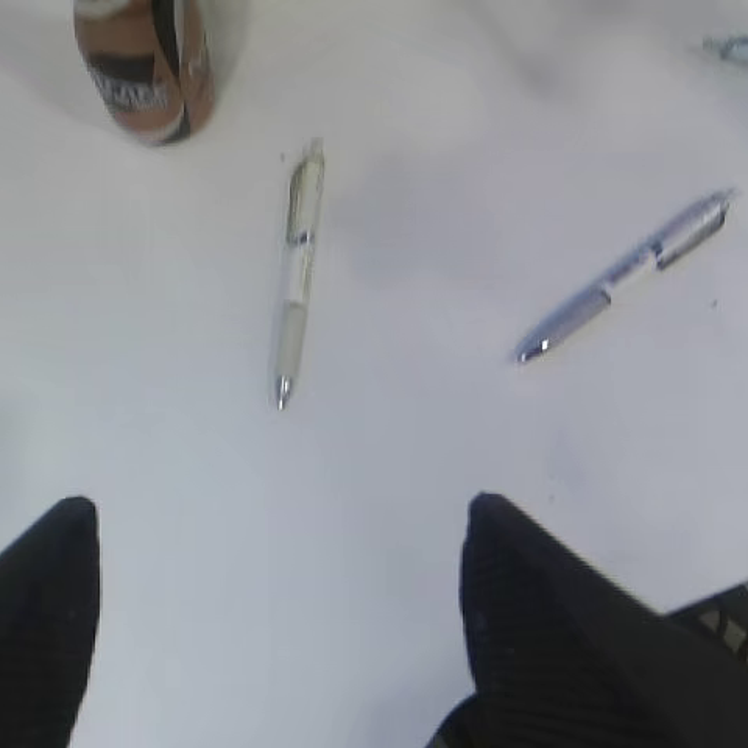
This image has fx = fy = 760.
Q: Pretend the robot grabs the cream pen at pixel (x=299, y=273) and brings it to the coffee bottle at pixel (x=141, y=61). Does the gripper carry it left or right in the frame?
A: Left.
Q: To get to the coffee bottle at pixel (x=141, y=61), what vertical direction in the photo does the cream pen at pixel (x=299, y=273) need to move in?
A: Up.
